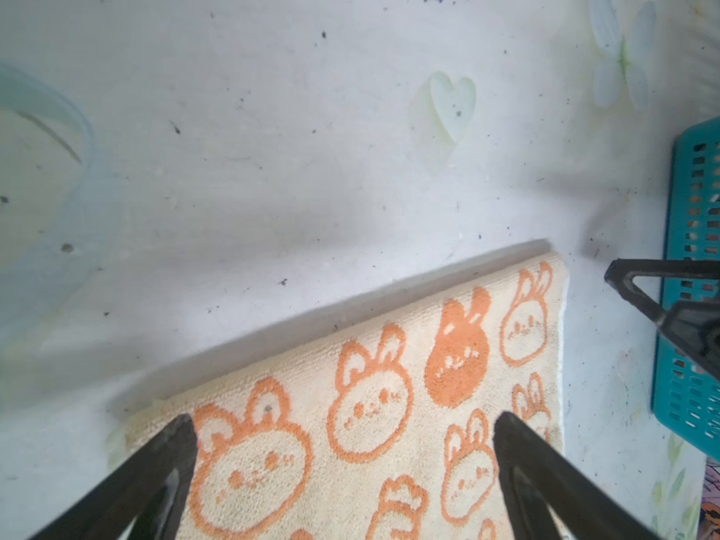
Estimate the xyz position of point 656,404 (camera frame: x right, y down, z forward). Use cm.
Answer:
(31.0, 13.1, 33.7)

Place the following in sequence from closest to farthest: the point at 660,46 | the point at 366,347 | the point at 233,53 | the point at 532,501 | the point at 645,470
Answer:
the point at 532,501, the point at 233,53, the point at 366,347, the point at 660,46, the point at 645,470

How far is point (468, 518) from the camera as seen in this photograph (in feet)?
0.66

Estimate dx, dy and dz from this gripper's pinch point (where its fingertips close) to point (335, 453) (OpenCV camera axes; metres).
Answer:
(-0.007, 0.036, 0.056)

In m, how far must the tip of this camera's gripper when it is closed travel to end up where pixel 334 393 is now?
0.05

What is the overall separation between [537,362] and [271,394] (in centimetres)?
19.1

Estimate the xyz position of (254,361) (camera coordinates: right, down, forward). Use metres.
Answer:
(-0.045, 0.036, 0.129)

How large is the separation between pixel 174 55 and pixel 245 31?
28 mm

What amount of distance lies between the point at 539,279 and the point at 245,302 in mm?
183

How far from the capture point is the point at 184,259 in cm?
11.0

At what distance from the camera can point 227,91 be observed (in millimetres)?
111

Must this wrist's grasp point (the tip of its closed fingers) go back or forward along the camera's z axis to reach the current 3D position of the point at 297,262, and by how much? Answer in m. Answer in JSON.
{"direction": "forward", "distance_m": 0.036}

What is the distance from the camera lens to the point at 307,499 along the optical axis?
0.15 meters

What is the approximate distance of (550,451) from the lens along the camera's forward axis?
7.9cm

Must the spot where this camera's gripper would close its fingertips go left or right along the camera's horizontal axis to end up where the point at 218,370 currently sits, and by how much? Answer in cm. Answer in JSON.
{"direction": "left", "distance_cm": 5.3}

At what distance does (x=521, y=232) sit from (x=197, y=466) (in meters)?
0.21

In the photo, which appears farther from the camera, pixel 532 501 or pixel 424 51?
pixel 424 51

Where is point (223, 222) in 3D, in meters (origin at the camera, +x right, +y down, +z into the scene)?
(-0.053, -0.017, 0.115)

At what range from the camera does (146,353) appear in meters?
0.11

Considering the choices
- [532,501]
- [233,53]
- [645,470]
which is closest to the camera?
[532,501]

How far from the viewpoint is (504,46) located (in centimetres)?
17.8

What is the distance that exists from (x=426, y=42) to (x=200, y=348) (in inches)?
6.70

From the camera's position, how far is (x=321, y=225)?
0.443ft

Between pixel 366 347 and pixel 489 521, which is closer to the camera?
pixel 366 347

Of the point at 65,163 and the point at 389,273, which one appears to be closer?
the point at 65,163

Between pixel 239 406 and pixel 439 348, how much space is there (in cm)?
10.6

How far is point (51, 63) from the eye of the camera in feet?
0.28
